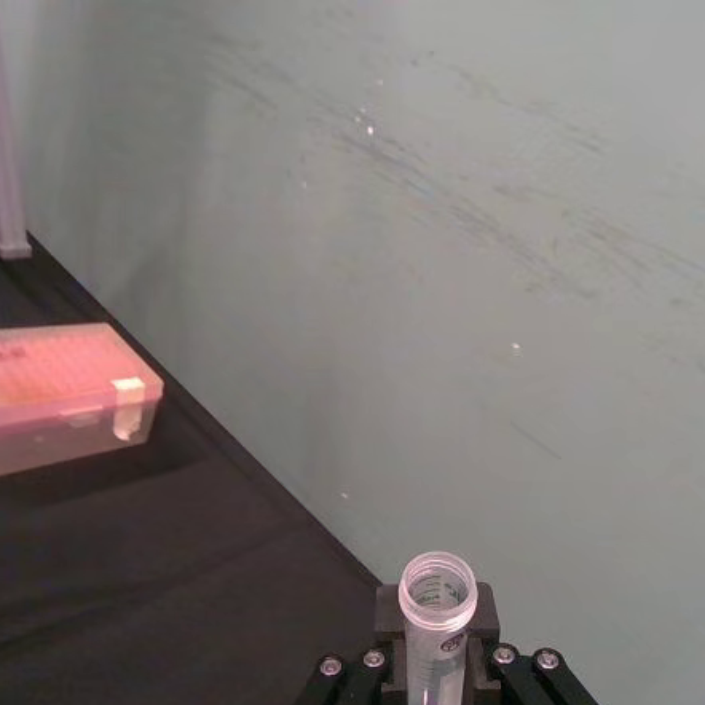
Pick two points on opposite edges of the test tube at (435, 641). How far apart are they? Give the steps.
Physical span ≈ 1.4 cm
Edges: (405, 641), (466, 641)
Span in the image = 466 - 405 = 61 px
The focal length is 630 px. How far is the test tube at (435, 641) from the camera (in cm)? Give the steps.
Distance = focal length · physical span / span in the image = 630 · 1.4 / 61 = 14.5 cm
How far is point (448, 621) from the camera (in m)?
0.14
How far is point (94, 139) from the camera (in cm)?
118.6
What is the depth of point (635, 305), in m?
0.64
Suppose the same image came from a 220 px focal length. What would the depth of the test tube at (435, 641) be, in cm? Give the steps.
Distance = focal length · physical span / span in the image = 220 · 1.4 / 61 = 5.0 cm
